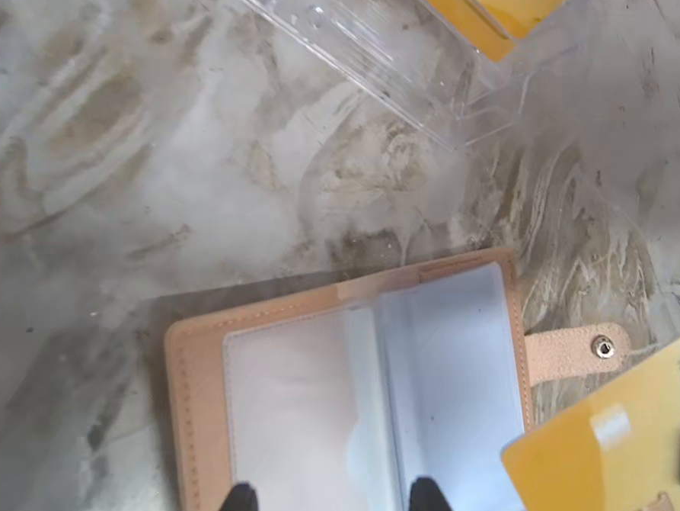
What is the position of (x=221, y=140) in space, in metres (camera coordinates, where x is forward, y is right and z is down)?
(0.154, -0.036, -0.033)

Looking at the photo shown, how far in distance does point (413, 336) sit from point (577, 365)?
0.413 feet

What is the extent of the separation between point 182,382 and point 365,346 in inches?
2.53

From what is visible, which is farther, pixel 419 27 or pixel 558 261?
pixel 558 261

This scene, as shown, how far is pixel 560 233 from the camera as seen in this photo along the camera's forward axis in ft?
0.885

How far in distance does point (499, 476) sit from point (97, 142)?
185mm

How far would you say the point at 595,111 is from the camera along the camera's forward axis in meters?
0.303

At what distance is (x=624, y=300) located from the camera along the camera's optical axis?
310mm

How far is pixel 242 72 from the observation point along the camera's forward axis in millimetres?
159

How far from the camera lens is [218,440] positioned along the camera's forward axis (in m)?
0.140

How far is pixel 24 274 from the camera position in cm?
12.2

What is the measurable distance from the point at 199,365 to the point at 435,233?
0.368 feet

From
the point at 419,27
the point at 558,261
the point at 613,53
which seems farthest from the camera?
the point at 613,53

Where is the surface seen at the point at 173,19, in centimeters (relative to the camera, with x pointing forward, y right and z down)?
(14.6, -4.9, -6.5)

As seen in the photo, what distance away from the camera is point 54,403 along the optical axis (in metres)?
0.125

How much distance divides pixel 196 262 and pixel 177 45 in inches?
2.35

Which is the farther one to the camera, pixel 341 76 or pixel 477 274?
pixel 477 274

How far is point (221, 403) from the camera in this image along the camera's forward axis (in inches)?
5.57

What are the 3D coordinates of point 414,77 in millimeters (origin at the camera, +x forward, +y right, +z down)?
(208, 30, -68)

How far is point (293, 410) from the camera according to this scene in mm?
155

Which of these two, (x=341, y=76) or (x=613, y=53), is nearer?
(x=341, y=76)

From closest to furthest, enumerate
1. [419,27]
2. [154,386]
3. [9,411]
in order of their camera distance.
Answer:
1. [9,411]
2. [154,386]
3. [419,27]

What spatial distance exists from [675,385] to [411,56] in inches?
5.60
